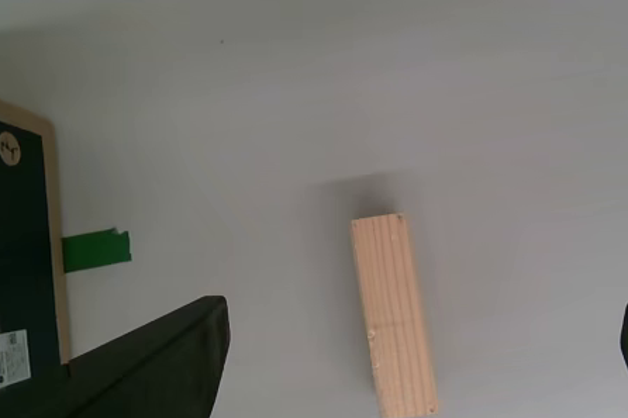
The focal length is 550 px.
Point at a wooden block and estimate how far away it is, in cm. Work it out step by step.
Location: (380, 239)
Edge pixels: (377, 217), (410, 417)
Size in the image = sqrt((410 - 377)**2 + (417 - 217)**2) = 203 px
Actual size ~ 12.2 cm
Depth = focal length * actual size / size in the image = 550 * 12.2 / 203 = 33.1 cm
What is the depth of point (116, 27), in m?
0.410
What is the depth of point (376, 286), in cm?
33.0
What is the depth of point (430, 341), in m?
0.388
